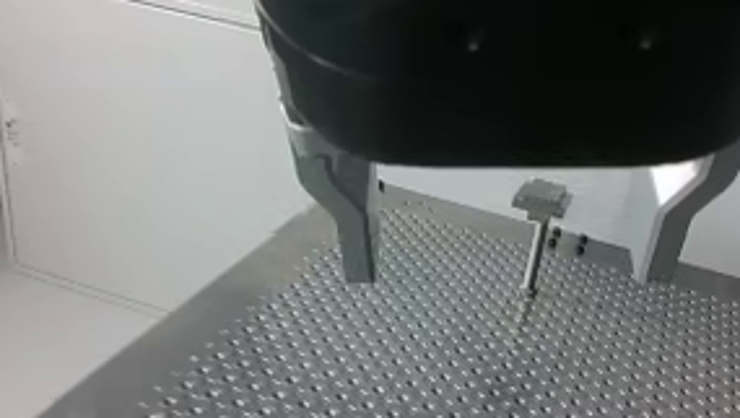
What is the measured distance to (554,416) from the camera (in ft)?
1.868

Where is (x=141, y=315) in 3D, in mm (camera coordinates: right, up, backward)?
(-514, -242, -1841)

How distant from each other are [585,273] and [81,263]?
4.500ft

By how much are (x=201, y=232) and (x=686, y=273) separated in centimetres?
110.8

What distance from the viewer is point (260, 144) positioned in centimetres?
153.1

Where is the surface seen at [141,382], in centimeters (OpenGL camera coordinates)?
(-15.7, -12.1, -56.2)

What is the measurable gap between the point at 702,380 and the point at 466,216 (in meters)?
0.325

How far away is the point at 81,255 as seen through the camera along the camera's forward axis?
1835 mm

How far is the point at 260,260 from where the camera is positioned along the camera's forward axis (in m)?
0.734

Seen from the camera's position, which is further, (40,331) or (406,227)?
(40,331)

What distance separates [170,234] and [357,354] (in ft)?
3.833

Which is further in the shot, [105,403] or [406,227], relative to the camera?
[406,227]

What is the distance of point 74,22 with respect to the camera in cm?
159.8

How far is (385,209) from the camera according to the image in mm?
869

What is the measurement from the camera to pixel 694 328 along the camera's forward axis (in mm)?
703

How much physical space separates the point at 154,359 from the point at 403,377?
7.15 inches

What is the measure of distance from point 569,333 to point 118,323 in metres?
1.354

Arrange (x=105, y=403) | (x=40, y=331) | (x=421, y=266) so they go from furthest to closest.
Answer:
(x=40, y=331) > (x=421, y=266) > (x=105, y=403)

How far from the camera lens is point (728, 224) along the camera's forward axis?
1232mm

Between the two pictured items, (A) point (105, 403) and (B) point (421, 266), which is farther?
(B) point (421, 266)

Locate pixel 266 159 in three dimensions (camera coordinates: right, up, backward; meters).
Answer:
(-0.197, 0.094, -1.540)

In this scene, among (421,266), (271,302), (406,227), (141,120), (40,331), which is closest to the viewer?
(271,302)

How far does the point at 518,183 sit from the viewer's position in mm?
1348
